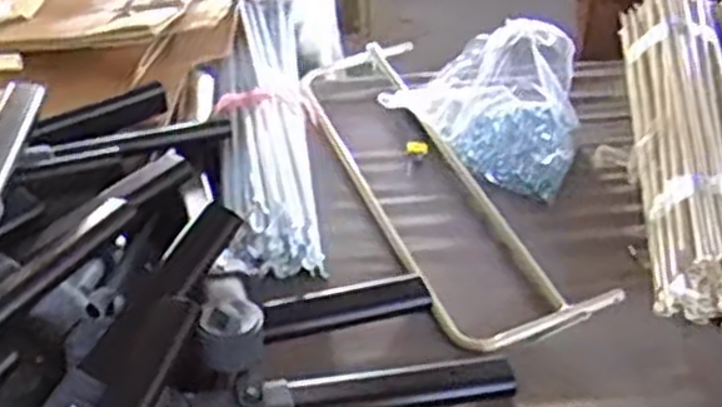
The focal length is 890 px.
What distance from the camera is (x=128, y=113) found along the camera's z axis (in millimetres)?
1249

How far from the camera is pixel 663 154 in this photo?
1087 mm

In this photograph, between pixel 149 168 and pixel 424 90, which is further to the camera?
pixel 424 90

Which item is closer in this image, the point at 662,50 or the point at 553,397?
the point at 553,397

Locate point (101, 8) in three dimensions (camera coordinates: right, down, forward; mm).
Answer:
(-417, -314, 1466)

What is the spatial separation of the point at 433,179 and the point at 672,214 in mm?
324

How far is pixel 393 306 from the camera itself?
1011 millimetres

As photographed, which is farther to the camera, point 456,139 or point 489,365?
point 456,139

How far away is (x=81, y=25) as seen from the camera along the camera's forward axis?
140.4 centimetres

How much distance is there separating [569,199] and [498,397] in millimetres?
358

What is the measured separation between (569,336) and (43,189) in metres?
0.604

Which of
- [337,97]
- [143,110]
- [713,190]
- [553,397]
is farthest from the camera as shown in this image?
[337,97]

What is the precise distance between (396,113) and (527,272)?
350mm

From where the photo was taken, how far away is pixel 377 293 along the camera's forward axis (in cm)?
101.5

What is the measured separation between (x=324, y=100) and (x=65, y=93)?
1.271 feet

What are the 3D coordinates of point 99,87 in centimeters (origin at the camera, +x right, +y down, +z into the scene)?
(-38.9, -17.3, 135.0)

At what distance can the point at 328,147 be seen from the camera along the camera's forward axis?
1296mm

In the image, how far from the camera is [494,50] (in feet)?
4.323

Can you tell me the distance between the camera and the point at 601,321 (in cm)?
97.2

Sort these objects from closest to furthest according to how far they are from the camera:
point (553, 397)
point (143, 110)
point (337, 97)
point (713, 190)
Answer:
point (553, 397)
point (713, 190)
point (143, 110)
point (337, 97)

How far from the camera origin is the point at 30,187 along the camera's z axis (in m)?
0.998

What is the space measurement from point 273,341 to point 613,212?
19.51 inches

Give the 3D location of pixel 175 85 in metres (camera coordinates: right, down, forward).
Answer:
(-0.290, -0.184, 1.417)
